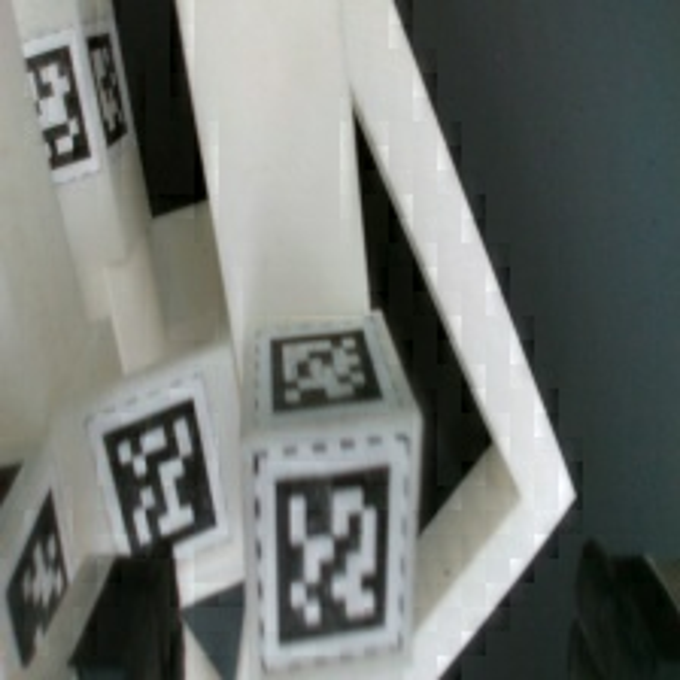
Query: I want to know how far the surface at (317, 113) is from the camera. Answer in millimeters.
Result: It's roughly 96 millimetres from the lens.
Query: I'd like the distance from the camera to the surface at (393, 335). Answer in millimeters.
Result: I'd say 213 millimetres.
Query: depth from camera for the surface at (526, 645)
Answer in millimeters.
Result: Looks like 264 millimetres.
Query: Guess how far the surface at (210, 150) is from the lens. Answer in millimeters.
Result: The camera is 94 millimetres from the surface at (210, 150).
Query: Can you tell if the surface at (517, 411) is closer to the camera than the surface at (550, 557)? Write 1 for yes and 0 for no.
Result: 1
